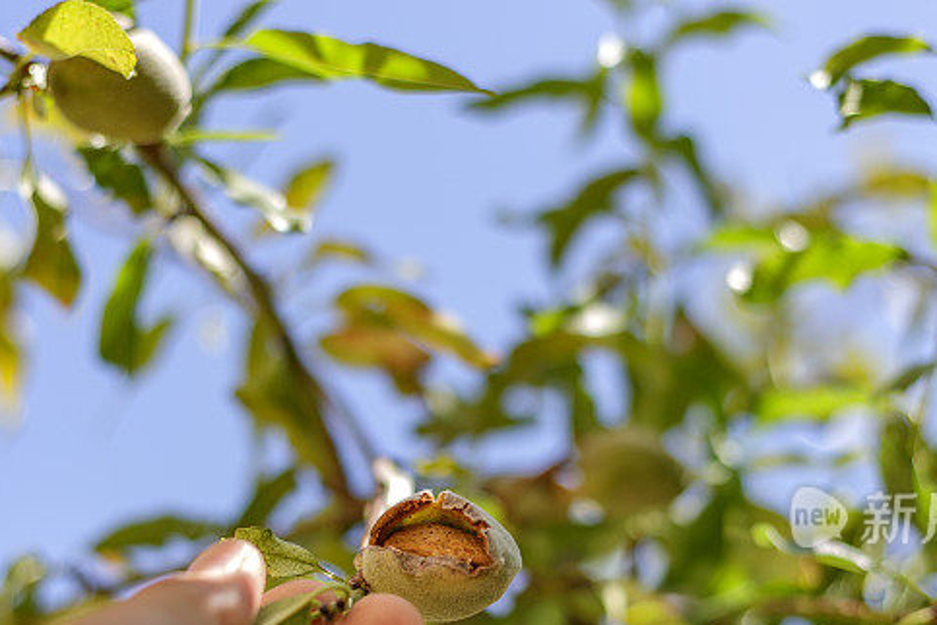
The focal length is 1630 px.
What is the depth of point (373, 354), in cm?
56.9
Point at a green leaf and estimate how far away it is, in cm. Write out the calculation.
Location: (357, 63)
Endpoints: (247, 39), (485, 92)
Size in the image = sqrt((485 - 247)^2 + (92 - 39)^2) = 244 px
Physical size: about 6.0 cm
Depth = focal length * physical size / size in the image = 1630 * 6.0 / 244 = 40.1 cm
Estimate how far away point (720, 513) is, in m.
0.543
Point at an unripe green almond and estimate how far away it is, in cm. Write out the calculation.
Location: (439, 556)
Endpoints: (363, 542), (518, 569)
Size in the image = sqrt((518 - 363)^2 + (569 - 542)^2) = 157 px
Physical size: about 3.6 cm
Depth = focal length * physical size / size in the image = 1630 * 3.6 / 157 = 37.4 cm
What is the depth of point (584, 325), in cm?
54.9
